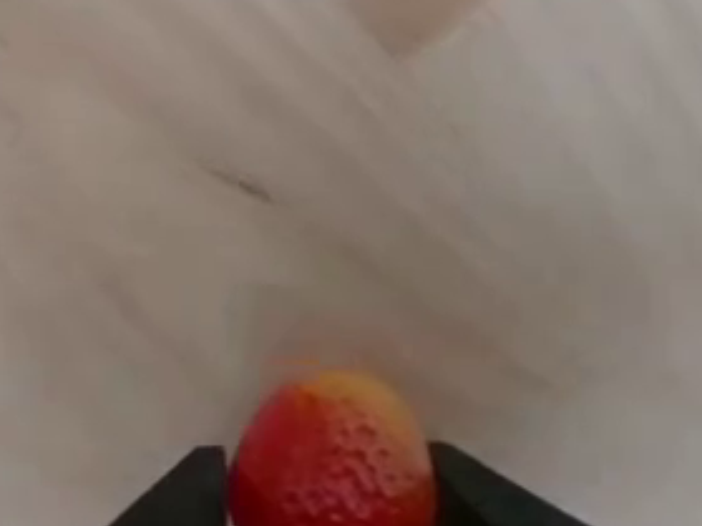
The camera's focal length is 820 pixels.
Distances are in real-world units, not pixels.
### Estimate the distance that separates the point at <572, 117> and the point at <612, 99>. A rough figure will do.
5 mm

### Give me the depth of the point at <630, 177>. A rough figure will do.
106 mm

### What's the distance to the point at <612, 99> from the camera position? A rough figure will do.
103 mm

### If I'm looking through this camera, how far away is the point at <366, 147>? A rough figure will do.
103 mm

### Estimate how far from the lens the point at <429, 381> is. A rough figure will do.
111 mm

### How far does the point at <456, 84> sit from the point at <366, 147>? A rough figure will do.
13 mm

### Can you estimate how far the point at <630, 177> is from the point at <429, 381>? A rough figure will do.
36 mm

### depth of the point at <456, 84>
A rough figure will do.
102 mm

